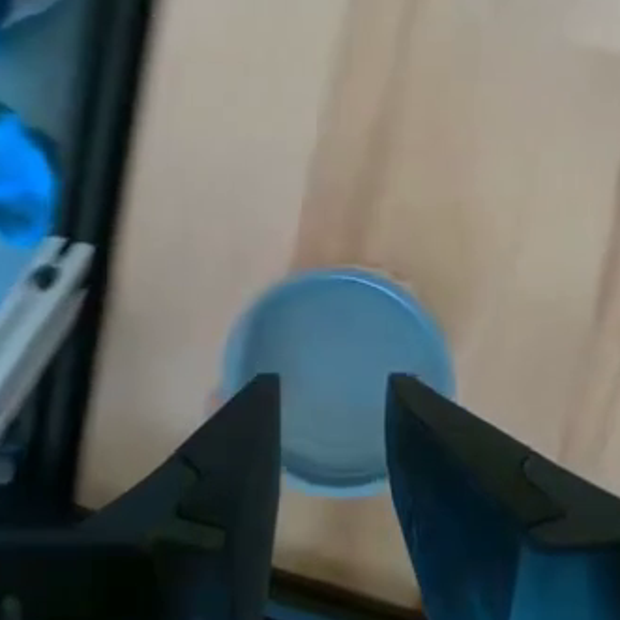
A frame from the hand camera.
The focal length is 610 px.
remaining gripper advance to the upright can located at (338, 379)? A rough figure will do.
5 centimeters.
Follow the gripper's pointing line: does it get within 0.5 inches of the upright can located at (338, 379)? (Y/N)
N.
